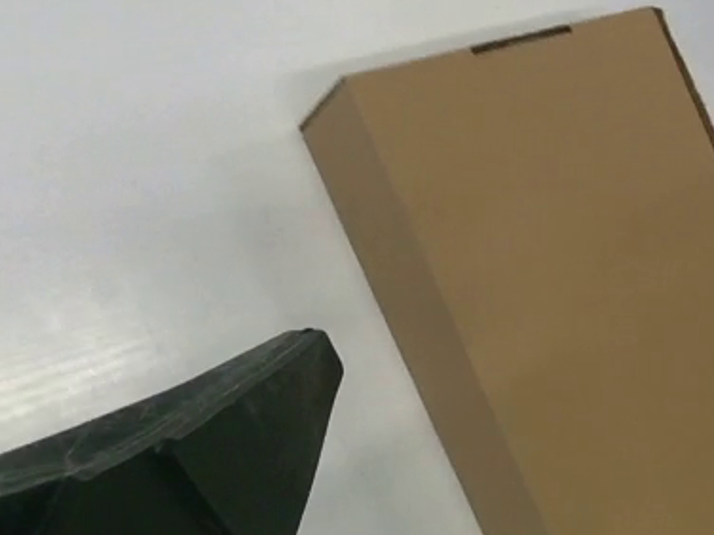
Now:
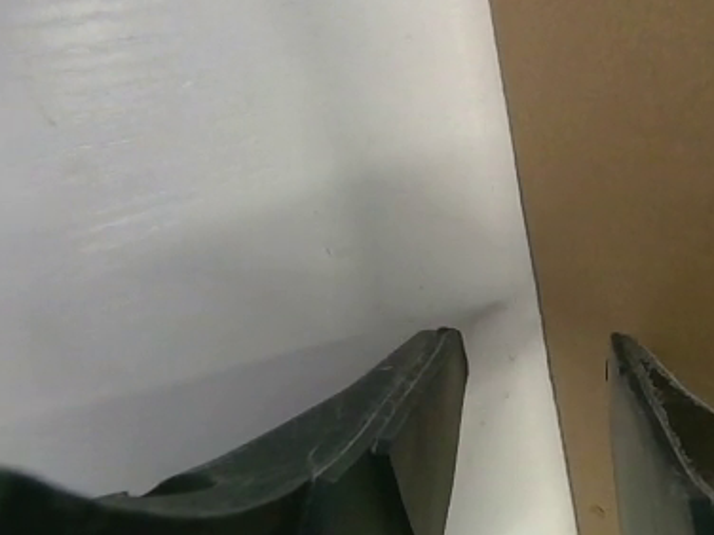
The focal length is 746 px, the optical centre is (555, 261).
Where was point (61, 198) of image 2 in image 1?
[157, 362]
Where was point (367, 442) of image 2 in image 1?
on the gripper
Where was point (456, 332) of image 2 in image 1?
on the gripper
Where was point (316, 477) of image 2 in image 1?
on the gripper
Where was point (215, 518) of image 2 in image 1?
on the gripper
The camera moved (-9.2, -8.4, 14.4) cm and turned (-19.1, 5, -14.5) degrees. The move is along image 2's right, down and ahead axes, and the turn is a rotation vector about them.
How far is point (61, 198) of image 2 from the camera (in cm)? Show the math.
Match in image 1: (157, 362)
Lens distortion: small
Without the rotation = (157, 362) rotated by (19.1, -5, 14.5) degrees = (72, -11)
Disparity in y = -11 - 198 = -209 px
Pixels from centre = -11 - 261 = -272 px
Depth = (focal length * move down - pixels from centre * move ahead) / disparity = (746 * (-8.4) - (-272) * 14.4) / (-209) = (-6266.4 - (-3916.8)) / (-209) = -2349.6 / (-209) = 11.2 cm
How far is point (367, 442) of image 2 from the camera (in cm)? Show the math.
Match in image 1: it moves with the camera, so can't triangulate
Depth: about 8.8 cm
